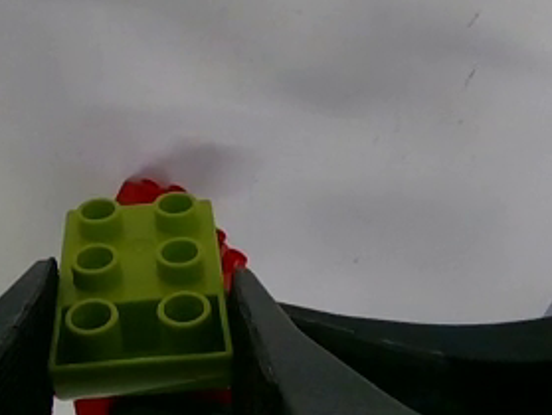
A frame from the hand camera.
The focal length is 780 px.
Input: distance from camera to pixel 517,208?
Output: Estimated at 0.547 m.
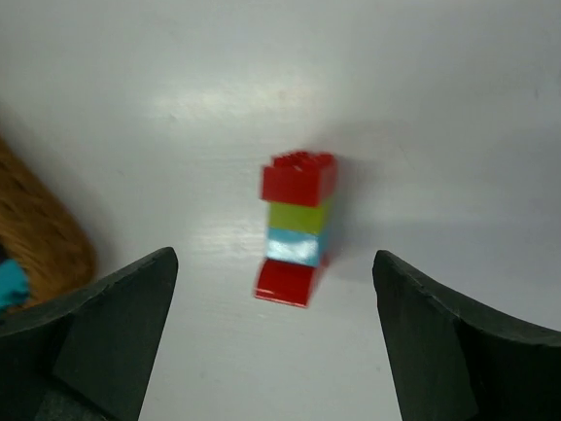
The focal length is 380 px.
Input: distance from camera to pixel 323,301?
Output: Estimated at 0.275 m.
